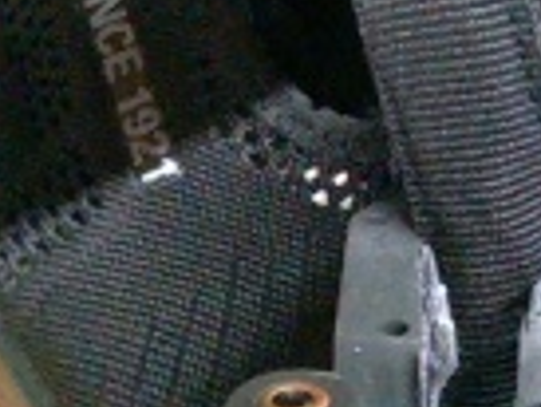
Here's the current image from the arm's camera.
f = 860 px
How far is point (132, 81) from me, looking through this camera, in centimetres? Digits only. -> 13.8
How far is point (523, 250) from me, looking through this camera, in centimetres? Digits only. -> 9.0
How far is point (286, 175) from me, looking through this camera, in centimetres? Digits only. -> 12.0
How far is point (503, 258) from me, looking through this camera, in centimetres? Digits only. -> 9.1
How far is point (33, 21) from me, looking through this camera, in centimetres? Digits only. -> 14.7
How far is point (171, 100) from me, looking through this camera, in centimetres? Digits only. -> 13.4
